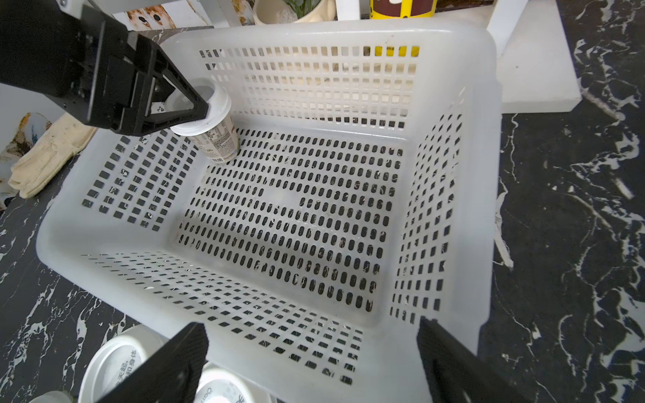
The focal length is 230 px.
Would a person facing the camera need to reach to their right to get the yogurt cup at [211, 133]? yes
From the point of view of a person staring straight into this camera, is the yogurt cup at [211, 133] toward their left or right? right
